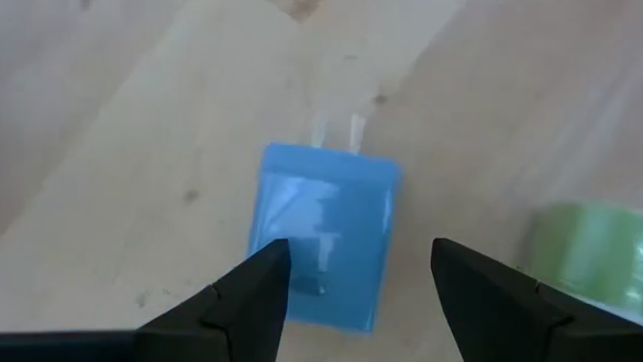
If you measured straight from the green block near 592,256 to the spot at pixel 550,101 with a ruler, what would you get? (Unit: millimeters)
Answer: They're about 65 mm apart.
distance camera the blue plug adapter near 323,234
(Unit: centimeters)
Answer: I'd estimate 11.8 cm.
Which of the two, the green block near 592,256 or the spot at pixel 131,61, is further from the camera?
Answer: It would be the spot at pixel 131,61.
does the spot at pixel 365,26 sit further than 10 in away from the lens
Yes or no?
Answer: no
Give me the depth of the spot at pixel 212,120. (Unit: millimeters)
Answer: Its depth is about 156 mm.
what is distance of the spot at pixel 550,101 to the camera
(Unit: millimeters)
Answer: 143 mm.
